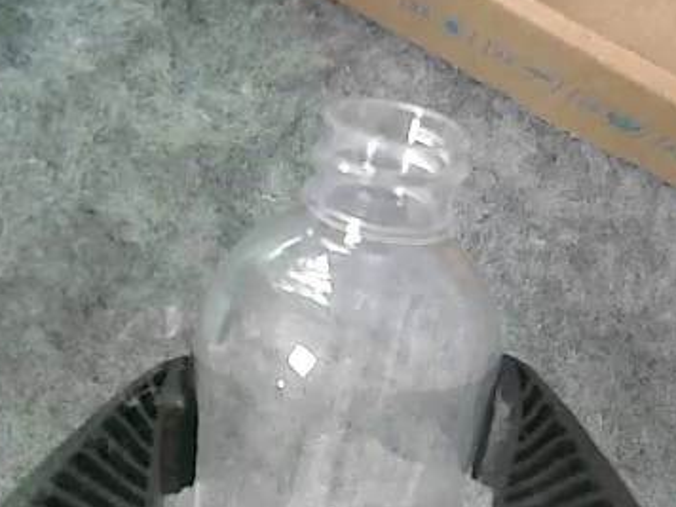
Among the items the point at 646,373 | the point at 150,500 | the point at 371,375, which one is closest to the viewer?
the point at 150,500

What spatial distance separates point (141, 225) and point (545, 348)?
11.1 centimetres

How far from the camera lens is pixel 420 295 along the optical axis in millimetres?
131

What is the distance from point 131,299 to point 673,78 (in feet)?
0.463

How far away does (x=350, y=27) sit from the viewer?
229 mm

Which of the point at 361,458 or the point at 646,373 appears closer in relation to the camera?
the point at 361,458

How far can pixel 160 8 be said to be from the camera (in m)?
0.231

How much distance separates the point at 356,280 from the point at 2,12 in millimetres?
153

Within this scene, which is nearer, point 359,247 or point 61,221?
point 359,247

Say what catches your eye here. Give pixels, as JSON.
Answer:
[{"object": "cardboard box", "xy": [642, 59]}, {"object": "clear bottle", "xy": [346, 306]}]

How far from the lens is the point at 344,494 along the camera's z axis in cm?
13.3

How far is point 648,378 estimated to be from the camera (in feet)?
0.728

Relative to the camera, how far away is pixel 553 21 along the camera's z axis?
17.2 centimetres

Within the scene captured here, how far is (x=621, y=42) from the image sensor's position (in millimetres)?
227

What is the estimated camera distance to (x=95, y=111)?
0.229 m

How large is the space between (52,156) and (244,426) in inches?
5.04

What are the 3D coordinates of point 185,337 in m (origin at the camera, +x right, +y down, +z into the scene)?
(-0.040, 0.022, 0.224)

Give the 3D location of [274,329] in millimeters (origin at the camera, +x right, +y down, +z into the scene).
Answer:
(-10, 11, 128)
